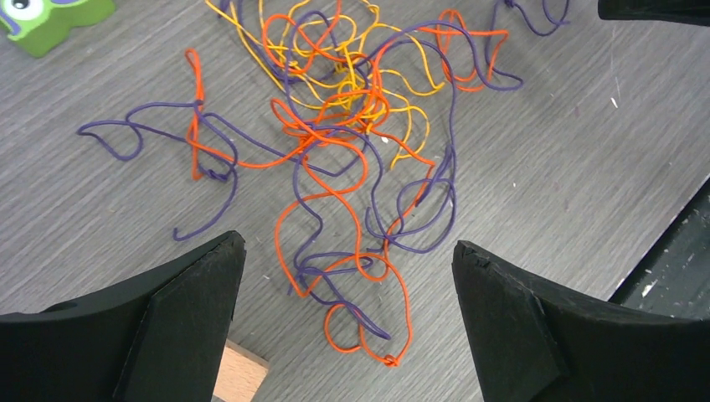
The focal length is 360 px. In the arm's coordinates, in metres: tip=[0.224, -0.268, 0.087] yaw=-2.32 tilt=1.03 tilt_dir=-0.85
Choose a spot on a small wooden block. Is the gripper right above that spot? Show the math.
Small wooden block: pixel (243, 366)
Going straight down, the gripper lands at: (328, 250)
Offset right in the picture ≈ -0.047 m
Offset up in the picture ≈ -0.063 m
Picture right, in the arm's axes = (cos(yaw), sin(yaw)) = (cos(-2.32), sin(-2.32)) = (-0.681, -0.732)
Picture up, in the arm's axes = (-sin(yaw), cos(yaw)) = (0.732, -0.681)
Move = offset right × picture right + offset up × picture up = -0.047 × (-0.681, -0.732) + (-0.063) × (0.732, -0.681) = (-0.014, 0.077) m
New position = tip + move = (0.224, -0.268) + (-0.014, 0.077) = (0.210, -0.191) m
Distance to move = √((-0.014)² + 0.077²) = 0.078 m
Lined up (within 0.02 m)? 0.078 ≥ 0.02, so no
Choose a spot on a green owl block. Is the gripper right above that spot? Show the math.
Green owl block: pixel (38, 21)
Going straight down, the gripper lands at: (328, 250)
Offset right in the picture ≈ -0.158 m
Offset up in the picture ≈ 0.120 m
Picture right, in the arm's axes = (cos(yaw), sin(yaw)) = (cos(-2.32), sin(-2.32)) = (-0.681, -0.732)
Picture up, in the arm's axes = (-sin(yaw), cos(yaw)) = (0.732, -0.681)
Move = offset right × picture right + offset up × picture up = -0.158 × (-0.681, -0.732) + 0.120 × (0.732, -0.681) = (0.195, 0.034) m
New position = tip + move = (0.224, -0.268) + (0.195, 0.034) = (0.419, -0.234) m
Distance to move = √(0.195² + 0.034²) = 0.198 m
Lined up (within 0.02 m)? 0.198 ≥ 0.02, so no
